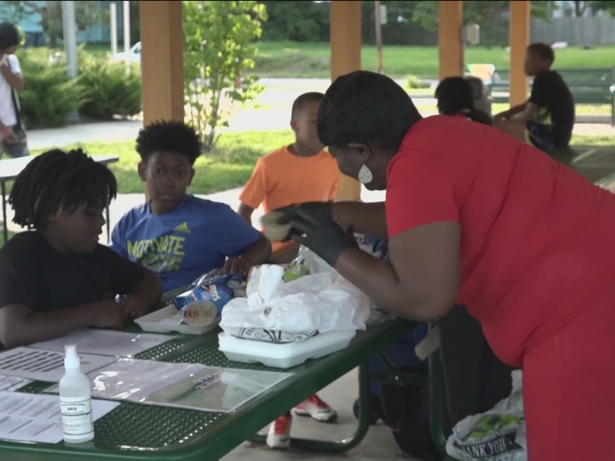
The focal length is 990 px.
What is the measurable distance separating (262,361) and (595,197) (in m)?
0.82

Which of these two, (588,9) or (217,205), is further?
(588,9)

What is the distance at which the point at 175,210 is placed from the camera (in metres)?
3.42

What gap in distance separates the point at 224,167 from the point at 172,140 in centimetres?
833

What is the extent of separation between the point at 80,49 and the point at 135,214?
16.9 m

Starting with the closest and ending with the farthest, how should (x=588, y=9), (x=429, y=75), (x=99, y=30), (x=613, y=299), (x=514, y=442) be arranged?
(x=613, y=299), (x=514, y=442), (x=429, y=75), (x=99, y=30), (x=588, y=9)

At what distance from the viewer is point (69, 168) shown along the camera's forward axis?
2.70 metres

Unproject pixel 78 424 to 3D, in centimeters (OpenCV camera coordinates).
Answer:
(-41, 35, 177)

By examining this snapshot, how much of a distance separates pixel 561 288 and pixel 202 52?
10.2 m

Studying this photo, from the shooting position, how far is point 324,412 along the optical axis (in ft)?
13.5

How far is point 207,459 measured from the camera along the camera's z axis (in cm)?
174

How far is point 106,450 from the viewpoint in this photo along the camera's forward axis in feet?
5.66

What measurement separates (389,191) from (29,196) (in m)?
1.13

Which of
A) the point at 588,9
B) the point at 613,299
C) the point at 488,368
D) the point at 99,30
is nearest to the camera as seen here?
the point at 613,299

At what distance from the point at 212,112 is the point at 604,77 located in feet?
28.5

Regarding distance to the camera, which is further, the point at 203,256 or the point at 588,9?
the point at 588,9

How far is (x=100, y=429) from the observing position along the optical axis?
1.85 metres

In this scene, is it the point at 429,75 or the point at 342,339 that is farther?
the point at 429,75

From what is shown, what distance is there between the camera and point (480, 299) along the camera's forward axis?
7.07ft

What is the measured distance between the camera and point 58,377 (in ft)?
7.18

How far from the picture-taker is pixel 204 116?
40.1 ft

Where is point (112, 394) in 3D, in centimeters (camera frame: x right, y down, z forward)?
(-40, 34, 205)

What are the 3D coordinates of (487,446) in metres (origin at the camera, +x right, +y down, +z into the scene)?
(0.46, 0.55, 2.50)
